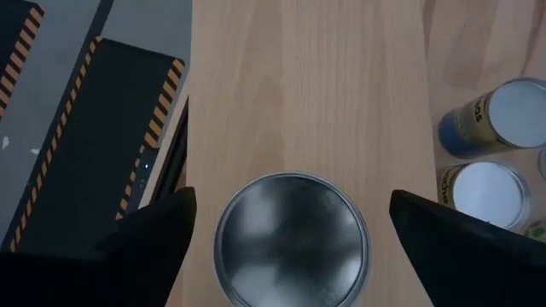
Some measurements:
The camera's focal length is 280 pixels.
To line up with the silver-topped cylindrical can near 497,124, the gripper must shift right.
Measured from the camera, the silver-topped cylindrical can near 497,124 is 25.6 cm away.
